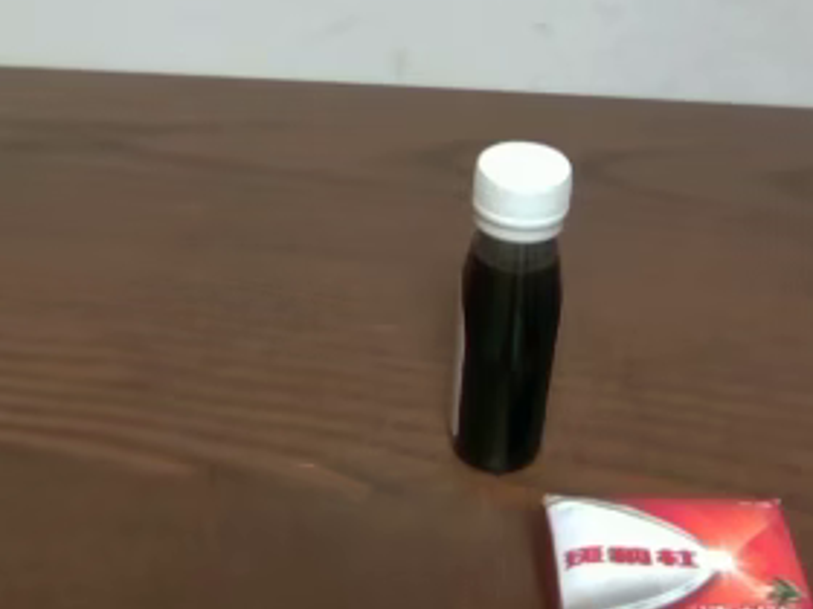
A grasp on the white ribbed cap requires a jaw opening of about 2.9 cm.
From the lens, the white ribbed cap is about 28.8 cm away.
